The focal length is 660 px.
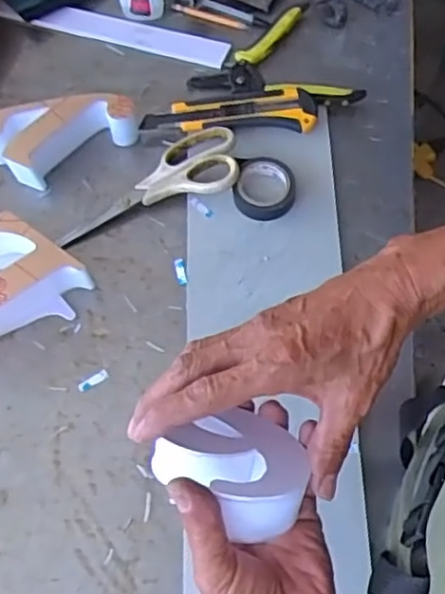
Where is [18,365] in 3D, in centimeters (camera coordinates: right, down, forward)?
(-17.0, 5.8, 57.6)

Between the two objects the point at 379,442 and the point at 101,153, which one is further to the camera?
the point at 101,153

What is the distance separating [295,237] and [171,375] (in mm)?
259

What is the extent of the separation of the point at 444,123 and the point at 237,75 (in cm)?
102.2

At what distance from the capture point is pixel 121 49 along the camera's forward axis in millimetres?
702

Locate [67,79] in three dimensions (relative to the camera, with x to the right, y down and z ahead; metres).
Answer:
(-0.154, -0.219, 0.689)

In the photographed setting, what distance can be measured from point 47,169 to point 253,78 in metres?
0.221

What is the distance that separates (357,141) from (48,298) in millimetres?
327

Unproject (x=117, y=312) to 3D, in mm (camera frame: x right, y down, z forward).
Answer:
(-90, 14, 586)

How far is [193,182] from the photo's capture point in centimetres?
60.9

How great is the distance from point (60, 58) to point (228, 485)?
51.7 centimetres

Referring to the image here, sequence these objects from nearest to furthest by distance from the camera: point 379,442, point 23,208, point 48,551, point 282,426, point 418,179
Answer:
point 282,426 < point 48,551 < point 379,442 < point 23,208 < point 418,179

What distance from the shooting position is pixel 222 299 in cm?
58.5

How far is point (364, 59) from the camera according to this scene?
69.0 centimetres

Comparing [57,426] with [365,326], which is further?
[57,426]

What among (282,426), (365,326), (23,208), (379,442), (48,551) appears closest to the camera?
(365,326)

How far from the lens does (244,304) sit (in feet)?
1.909

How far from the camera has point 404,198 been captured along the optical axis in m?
0.619

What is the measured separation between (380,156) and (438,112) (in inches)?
40.69

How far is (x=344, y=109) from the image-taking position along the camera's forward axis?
2.160 feet

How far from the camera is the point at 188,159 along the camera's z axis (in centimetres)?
62.3

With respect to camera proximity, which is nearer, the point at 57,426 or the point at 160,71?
the point at 57,426

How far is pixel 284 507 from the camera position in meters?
0.369
